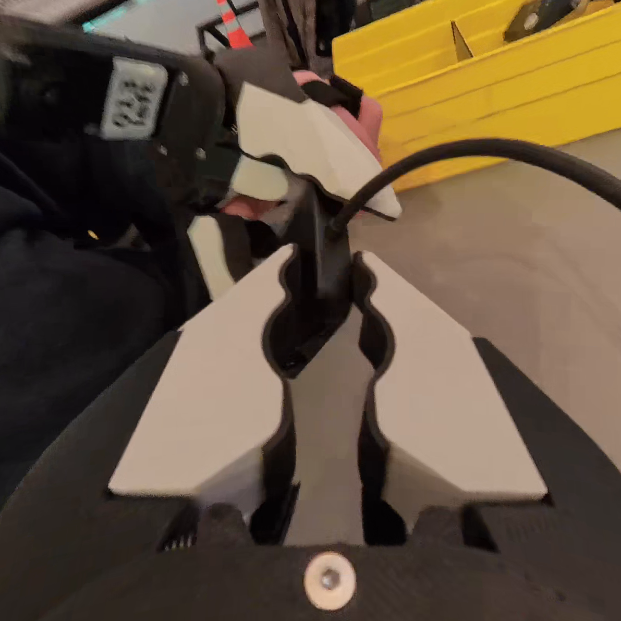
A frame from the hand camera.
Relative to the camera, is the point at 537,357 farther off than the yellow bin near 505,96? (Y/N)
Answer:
N
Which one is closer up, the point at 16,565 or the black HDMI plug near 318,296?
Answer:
The point at 16,565
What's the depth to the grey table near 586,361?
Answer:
229 mm
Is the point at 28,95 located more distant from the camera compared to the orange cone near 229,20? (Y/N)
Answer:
N
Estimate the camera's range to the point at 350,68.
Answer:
502 mm
